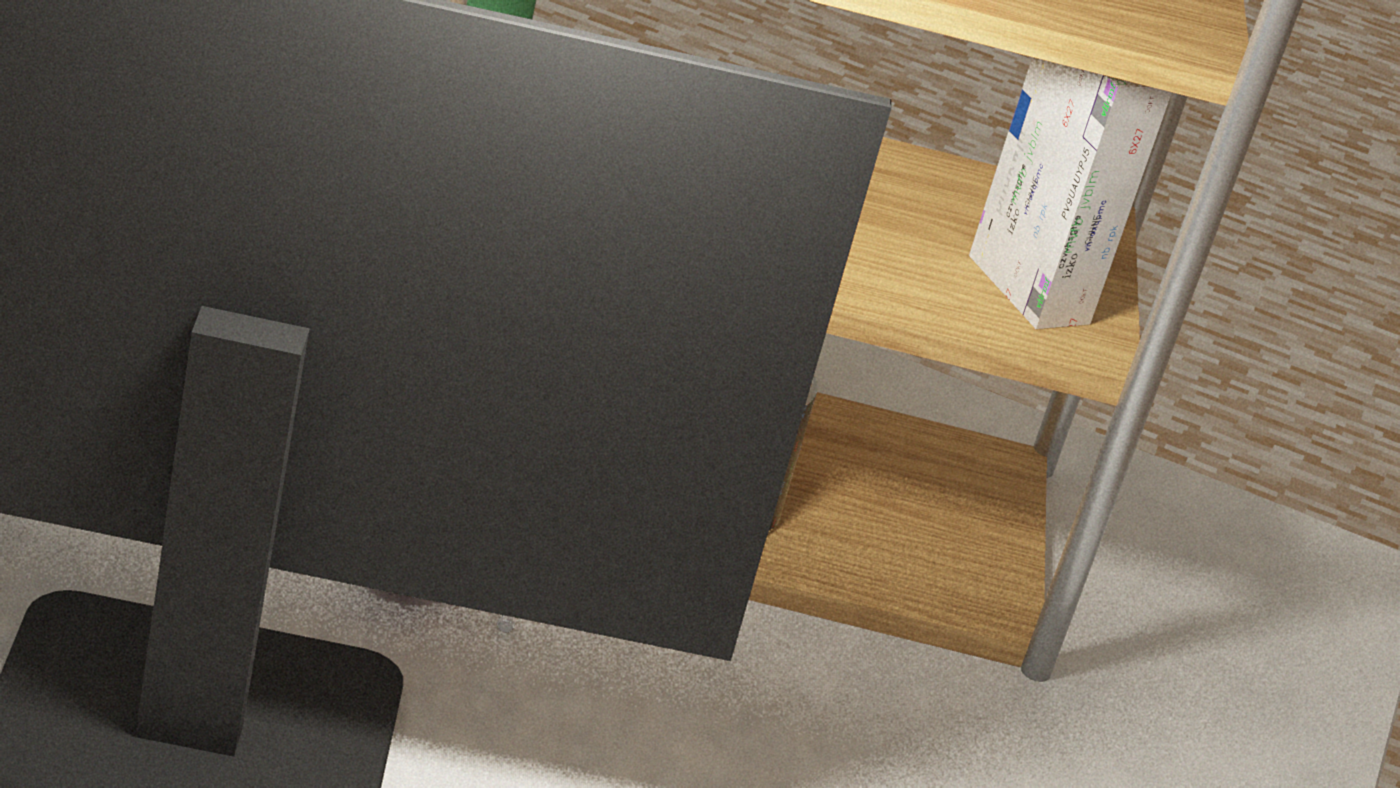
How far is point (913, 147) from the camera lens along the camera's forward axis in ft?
6.02

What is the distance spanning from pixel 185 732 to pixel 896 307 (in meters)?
0.48

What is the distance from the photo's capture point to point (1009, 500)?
6.200 ft

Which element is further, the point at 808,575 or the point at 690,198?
the point at 808,575

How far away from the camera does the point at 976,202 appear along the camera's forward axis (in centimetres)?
179.0

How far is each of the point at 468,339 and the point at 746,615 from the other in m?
0.41

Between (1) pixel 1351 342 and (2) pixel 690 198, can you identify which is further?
(1) pixel 1351 342

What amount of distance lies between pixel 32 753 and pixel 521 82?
0.47m

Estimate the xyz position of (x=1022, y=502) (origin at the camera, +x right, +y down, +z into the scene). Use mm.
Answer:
(219, 74, 1891)

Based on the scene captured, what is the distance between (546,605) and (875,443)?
0.47 meters

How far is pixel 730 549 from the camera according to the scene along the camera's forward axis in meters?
1.47

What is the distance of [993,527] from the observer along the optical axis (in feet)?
6.10

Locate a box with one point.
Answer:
(1065, 189)

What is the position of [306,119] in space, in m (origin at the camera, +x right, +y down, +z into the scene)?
(-0.190, -0.132, 1.340)

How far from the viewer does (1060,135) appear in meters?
1.63

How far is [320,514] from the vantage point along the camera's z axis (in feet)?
4.82

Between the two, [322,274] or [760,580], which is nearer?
[322,274]

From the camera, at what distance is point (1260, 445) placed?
3.22 m
